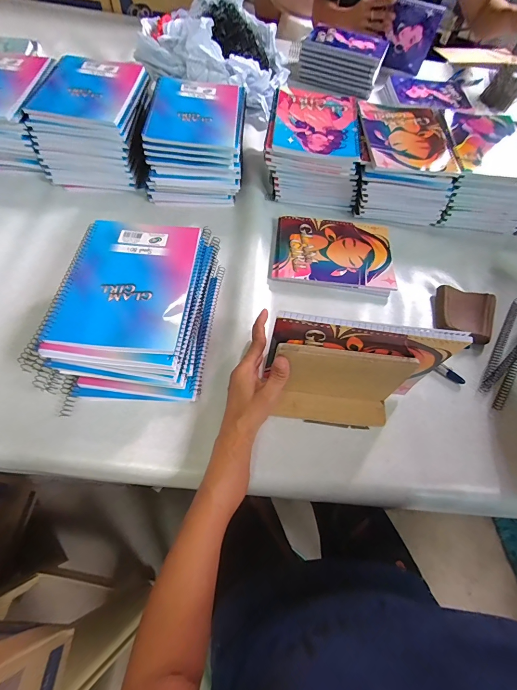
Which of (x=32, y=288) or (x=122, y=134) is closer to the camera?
(x=32, y=288)

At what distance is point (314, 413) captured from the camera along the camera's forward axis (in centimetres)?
43.6

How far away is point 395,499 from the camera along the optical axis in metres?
0.416

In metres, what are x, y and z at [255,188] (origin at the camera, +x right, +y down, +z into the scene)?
(-0.006, -0.310, 0.653)

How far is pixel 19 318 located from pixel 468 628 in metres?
0.606

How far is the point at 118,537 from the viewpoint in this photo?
3.475ft

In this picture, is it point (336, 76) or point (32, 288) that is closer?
point (32, 288)

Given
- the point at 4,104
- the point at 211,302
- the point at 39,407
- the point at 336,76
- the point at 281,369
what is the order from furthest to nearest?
the point at 336,76 → the point at 4,104 → the point at 211,302 → the point at 39,407 → the point at 281,369

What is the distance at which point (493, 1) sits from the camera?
3.407 feet

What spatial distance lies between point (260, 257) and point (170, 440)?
33.5cm

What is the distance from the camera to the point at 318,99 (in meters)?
0.637

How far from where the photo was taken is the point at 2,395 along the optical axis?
0.406 meters

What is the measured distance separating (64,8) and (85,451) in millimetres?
1400

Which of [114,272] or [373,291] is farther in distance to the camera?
[373,291]

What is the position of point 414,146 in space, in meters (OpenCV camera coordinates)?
(0.273, -0.347, 0.576)

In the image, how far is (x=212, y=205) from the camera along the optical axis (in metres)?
0.627

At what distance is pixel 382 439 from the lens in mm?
431

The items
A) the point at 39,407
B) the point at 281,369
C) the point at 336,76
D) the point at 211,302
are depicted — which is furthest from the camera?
the point at 336,76

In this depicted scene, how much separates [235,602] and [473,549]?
108.8 centimetres

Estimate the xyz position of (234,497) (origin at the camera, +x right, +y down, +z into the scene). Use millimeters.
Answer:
(-26, 162, 351)

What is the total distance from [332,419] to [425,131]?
0.567 meters

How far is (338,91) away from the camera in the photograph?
92.5 centimetres

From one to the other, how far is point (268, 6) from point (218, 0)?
166.8cm
